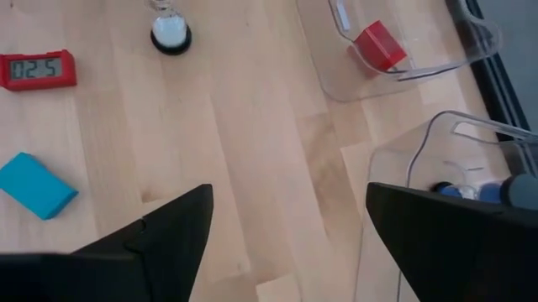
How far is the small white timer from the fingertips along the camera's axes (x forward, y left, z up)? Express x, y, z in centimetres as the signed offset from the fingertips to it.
(19.1, 11.8, 15.2)
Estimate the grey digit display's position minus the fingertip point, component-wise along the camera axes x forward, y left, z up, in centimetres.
(17.1, 24.3, 10.5)
